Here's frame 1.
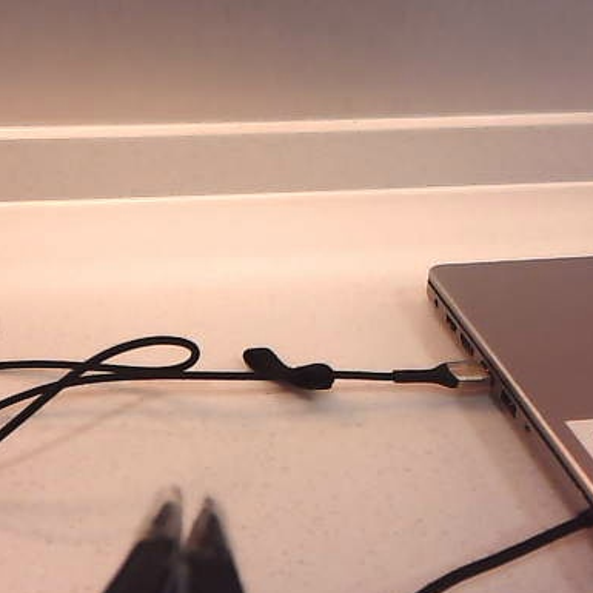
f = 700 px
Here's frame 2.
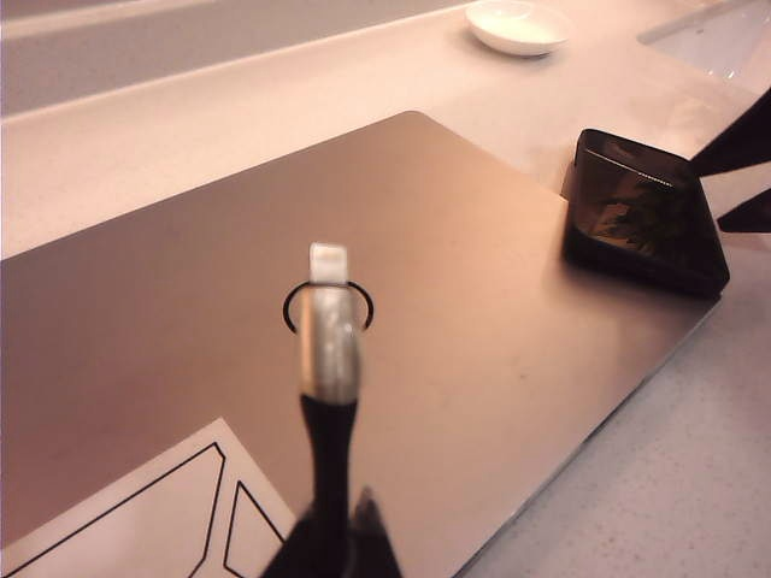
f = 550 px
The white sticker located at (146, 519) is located 11.4 centimeters from the end effector's fingertips.
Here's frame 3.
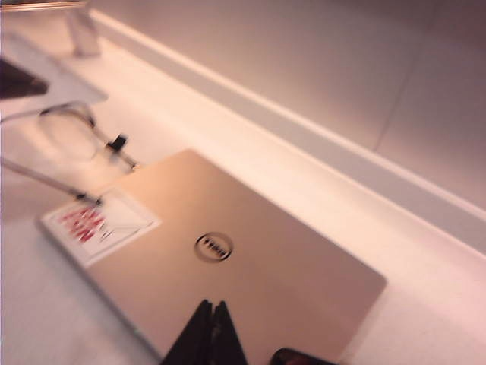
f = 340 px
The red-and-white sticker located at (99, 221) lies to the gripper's left.
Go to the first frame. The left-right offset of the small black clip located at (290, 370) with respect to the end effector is 2.4 centimeters right.
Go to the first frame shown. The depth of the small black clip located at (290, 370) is 31.7 centimeters.
